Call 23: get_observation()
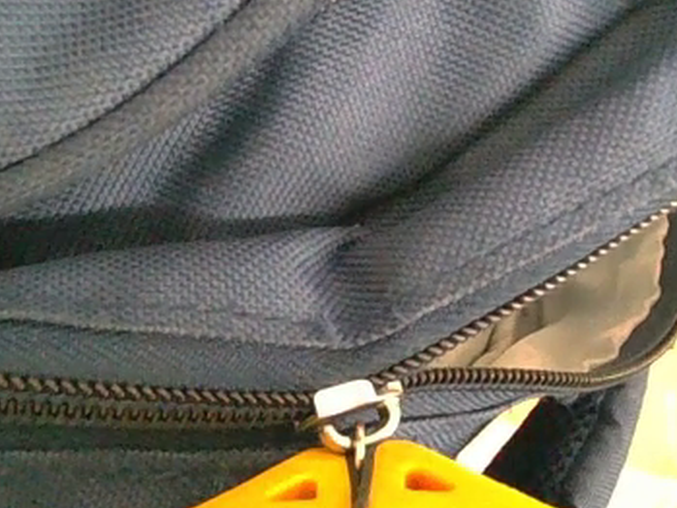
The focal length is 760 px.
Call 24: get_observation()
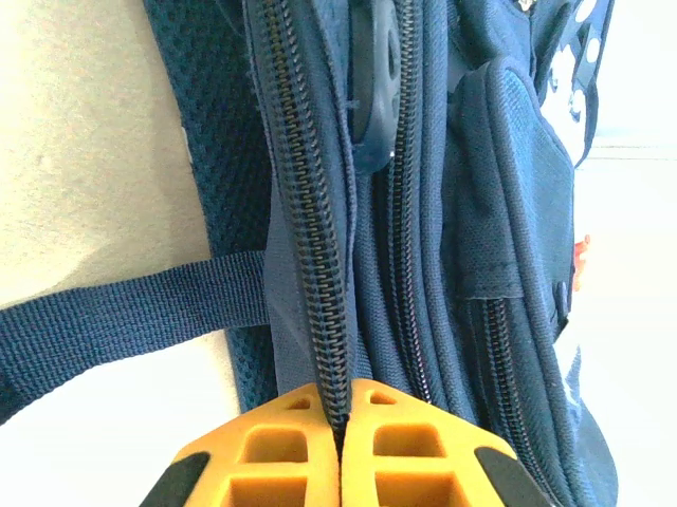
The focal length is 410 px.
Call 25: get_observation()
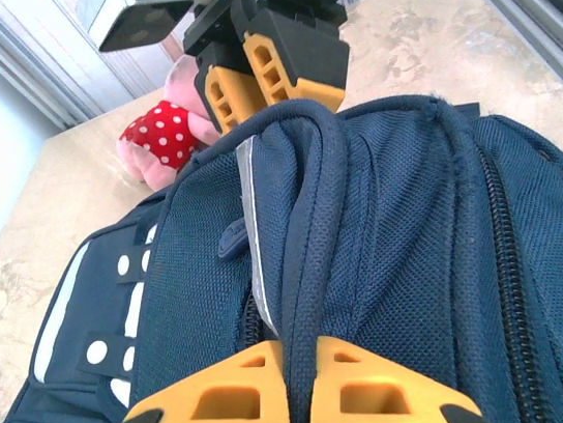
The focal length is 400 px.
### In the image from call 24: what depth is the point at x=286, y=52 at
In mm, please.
Roughly 68 mm.

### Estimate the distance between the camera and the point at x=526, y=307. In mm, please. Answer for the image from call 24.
Depth: 122 mm.

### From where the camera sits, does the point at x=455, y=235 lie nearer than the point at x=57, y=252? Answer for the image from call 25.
Yes.

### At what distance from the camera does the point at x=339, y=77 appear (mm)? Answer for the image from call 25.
Maybe 215 mm.

